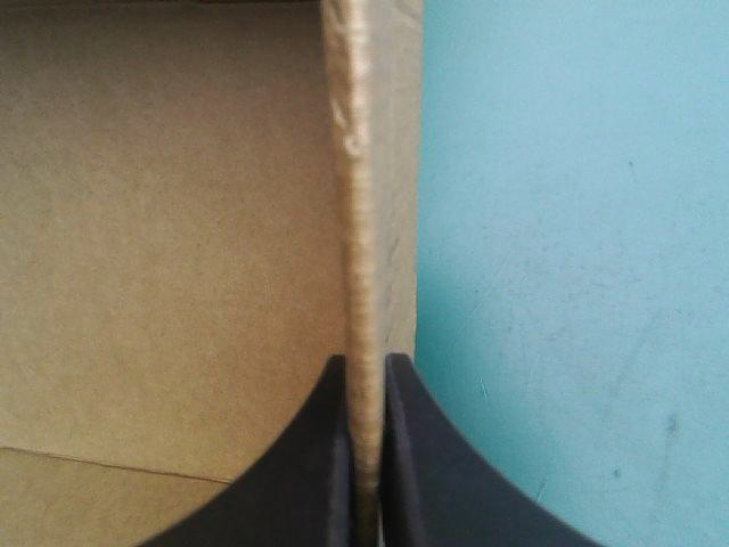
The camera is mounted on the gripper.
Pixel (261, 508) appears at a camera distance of 6.6 centimetres.
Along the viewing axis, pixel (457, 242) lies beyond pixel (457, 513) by 27.5 centimetres.
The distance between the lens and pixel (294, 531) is 6.1 centimetres.
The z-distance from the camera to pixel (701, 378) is 29.4 centimetres.
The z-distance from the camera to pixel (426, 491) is 7.1 centimetres.
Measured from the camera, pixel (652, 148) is 33.1 centimetres away.
